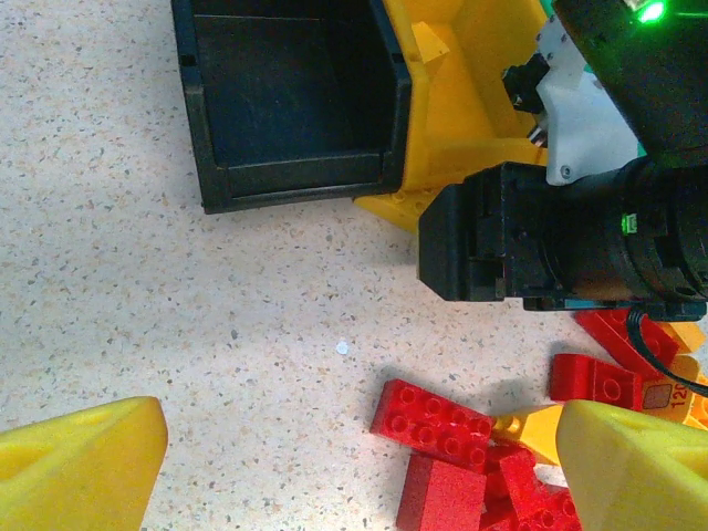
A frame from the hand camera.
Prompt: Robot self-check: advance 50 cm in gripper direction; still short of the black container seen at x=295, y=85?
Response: Nope

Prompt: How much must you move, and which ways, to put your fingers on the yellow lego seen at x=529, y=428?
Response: 9.6 cm to the right / 11.9 cm down / 10.7 cm forward

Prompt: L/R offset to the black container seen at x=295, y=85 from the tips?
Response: 4.8 cm to the left

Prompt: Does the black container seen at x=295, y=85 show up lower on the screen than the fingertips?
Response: Nope

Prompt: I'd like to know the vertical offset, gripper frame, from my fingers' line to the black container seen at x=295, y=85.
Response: 4.7 cm up

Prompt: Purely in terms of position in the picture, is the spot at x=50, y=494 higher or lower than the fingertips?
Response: Lower

